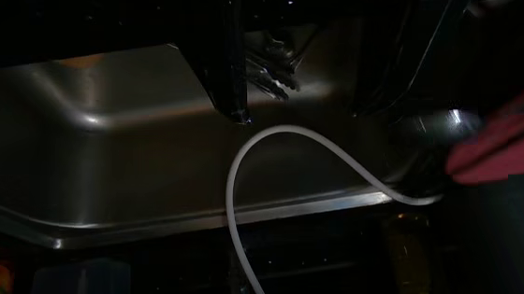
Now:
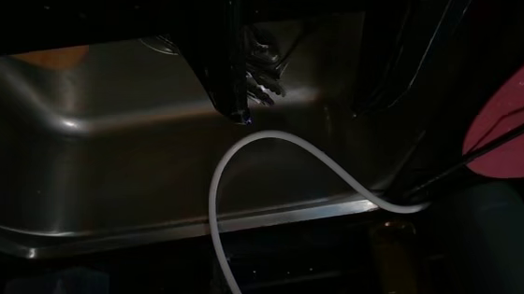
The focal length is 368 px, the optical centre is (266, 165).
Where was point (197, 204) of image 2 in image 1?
[215, 197]
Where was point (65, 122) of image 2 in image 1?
[87, 118]
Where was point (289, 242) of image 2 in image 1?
[304, 233]
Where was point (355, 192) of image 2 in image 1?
[369, 185]
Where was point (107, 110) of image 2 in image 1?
[126, 106]
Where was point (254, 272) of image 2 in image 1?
[270, 262]
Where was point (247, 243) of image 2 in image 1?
[263, 234]
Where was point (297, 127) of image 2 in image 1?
[311, 121]
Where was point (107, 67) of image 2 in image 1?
[127, 65]
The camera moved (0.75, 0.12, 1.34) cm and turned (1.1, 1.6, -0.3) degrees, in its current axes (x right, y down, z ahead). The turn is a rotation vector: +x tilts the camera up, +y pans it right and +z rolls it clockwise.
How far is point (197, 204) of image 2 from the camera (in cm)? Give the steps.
Match in image 1: (215, 197)
Lens distortion: small
Without the rotation = (215, 197) rotated by (-1.1, -1.6, 0.3) degrees = (204, 204)
Shift in x = 204 - 197 = 7 px, too small to triangulate
Depth ~ 52.5 cm
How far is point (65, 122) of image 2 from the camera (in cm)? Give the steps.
Match in image 1: (87, 118)
Lens distortion: small
Without the rotation = (87, 118) rotated by (-1.1, -1.6, 0.3) degrees = (75, 124)
Shift in x = 75 - 65 = 10 px
Pixels from centre = 75 - 266 = -191 px
Depth = (focal length * move right - pixels from centre * move ahead) / shift = (368 * 0.75 - (-191) * 1.34) / 10 = (276 - (-255.94)) / 10 = 531.94 / 10 = 53.2 cm
